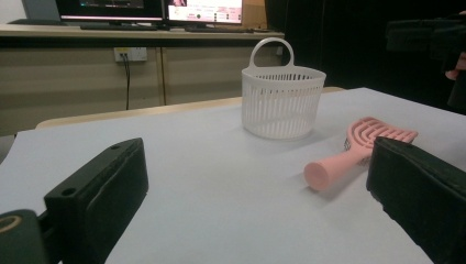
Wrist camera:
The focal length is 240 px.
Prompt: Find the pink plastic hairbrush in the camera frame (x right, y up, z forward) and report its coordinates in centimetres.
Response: (9.2, -3.9, 23.9)

